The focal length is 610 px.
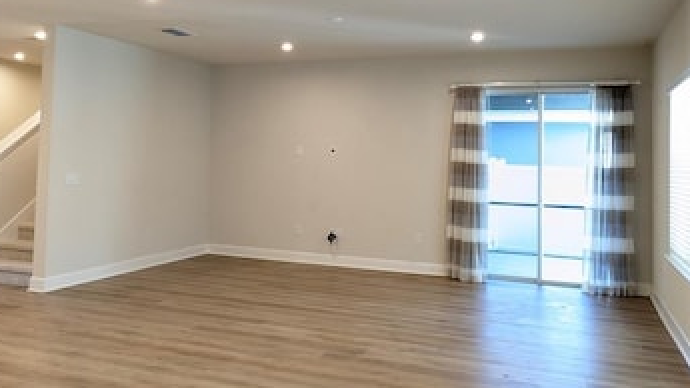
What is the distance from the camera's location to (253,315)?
17.8 feet

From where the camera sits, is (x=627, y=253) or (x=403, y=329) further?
(x=627, y=253)

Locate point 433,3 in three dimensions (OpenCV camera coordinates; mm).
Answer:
(705, -1541, 4845)

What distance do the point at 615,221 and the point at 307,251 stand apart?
3.72 metres

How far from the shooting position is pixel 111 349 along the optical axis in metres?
4.35

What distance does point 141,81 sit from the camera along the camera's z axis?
7.14 meters

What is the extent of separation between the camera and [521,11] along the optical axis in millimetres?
5098

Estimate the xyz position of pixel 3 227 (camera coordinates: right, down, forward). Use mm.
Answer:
(-3869, 363, 6855)

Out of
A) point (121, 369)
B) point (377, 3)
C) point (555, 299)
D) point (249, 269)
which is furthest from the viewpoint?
point (249, 269)

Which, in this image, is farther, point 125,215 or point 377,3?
point 125,215

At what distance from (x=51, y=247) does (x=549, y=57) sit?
5699 mm

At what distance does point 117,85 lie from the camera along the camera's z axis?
6.75m

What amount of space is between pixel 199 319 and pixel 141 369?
1235 millimetres

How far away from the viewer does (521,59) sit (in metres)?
7.08

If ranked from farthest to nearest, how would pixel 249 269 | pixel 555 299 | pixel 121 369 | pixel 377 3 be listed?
1. pixel 249 269
2. pixel 555 299
3. pixel 377 3
4. pixel 121 369

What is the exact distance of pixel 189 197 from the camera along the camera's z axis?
8219 mm

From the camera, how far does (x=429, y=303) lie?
6.06 m

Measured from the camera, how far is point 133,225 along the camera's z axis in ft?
23.5

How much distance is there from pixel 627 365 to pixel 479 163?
319cm

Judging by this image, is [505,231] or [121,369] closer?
[121,369]

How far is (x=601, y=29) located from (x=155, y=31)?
14.4ft

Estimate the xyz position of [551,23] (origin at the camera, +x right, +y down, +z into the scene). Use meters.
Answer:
(1.88, -1.57, 5.56)

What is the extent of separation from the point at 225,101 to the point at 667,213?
560 cm
